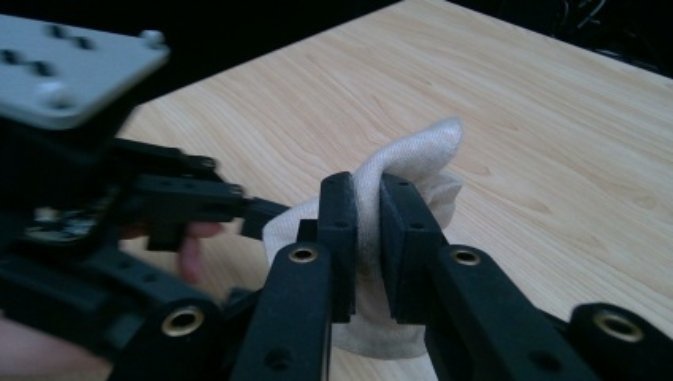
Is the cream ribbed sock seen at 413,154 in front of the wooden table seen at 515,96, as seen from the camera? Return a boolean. True
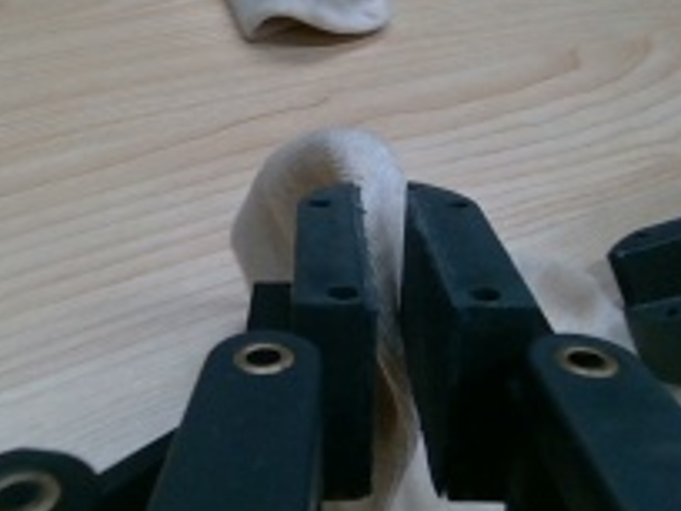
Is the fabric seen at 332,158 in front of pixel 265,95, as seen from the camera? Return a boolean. True
